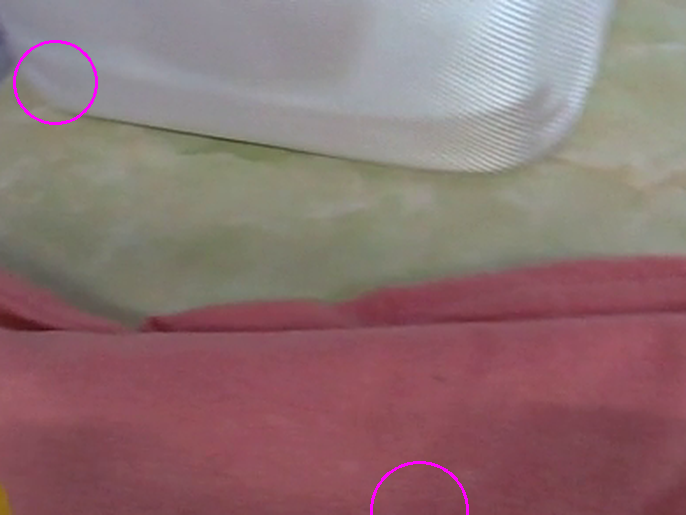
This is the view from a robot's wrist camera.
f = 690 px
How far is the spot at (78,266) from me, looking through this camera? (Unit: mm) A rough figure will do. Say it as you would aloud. Two hundred fifteen millimetres.
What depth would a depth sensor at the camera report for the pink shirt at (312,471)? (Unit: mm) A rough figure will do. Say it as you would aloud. One hundred twenty-nine millimetres.
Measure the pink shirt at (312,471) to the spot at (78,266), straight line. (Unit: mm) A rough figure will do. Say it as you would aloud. One hundred twenty-one millimetres.
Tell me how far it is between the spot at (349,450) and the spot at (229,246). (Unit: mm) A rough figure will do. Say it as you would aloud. Ninety-nine millimetres.
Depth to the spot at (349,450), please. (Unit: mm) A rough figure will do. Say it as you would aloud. One hundred thirty millimetres.
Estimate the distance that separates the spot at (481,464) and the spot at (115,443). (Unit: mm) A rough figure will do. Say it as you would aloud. Sixty-nine millimetres.
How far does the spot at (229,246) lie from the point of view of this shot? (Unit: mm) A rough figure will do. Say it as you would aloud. Two hundred fourteen millimetres.
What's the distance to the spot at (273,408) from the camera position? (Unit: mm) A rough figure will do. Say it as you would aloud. One hundred thirty-three millimetres.
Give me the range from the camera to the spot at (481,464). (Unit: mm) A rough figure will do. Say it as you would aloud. One hundred thirty millimetres.
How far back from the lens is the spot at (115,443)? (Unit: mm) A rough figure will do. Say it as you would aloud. One hundred thirty millimetres.
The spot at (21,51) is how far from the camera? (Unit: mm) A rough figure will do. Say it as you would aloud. Two hundred fifty-two millimetres.
